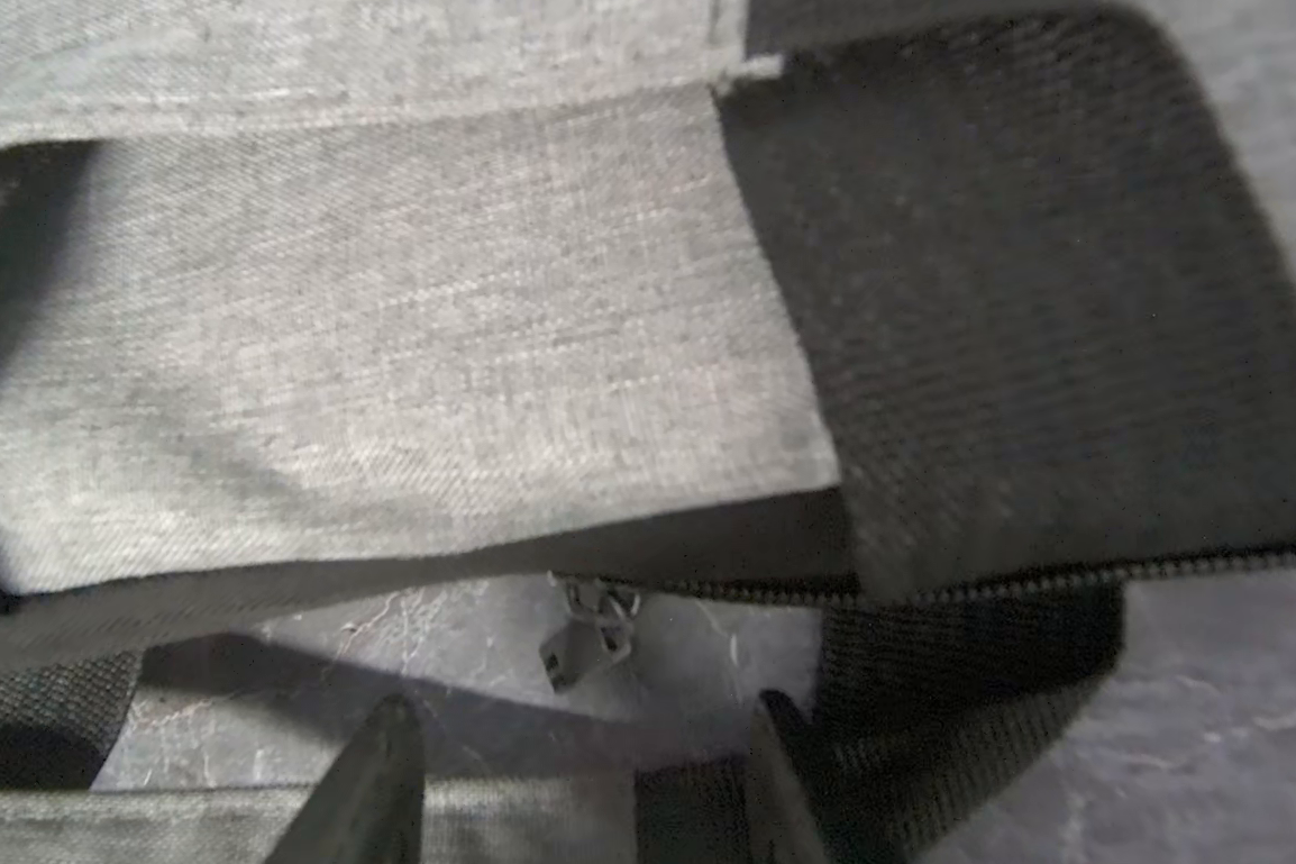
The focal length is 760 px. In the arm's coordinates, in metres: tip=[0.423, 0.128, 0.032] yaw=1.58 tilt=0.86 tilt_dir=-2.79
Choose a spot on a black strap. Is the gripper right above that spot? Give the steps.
Black strap: at (1014, 235)
Spot straight below the gripper: (631, 743)
Gap right in the image ≈ 0.050 m
Gap up in the image ≈ 0.046 m
Image right, in the arm's axes = (cos(yaw), sin(yaw)) = (cos(1.58), sin(1.58)) = (-0.009, 1.000)
Image up, in the arm's axes = (-sin(yaw), cos(yaw)) = (-1.000, -0.009)
Move = gap right × image right + gap up × image up = 0.050 × (-0.009, 1.000) + 0.046 × (-1.000, -0.009) = (-0.046, 0.050) m
New position = tip + move = (0.423, 0.128) + (-0.046, 0.050) = (0.377, 0.178) m
Distance to move = √((-0.046)² + 0.050²) = 0.068 m
Lined up (within 0.02 m)? 0.068 ≥ 0.02, so no
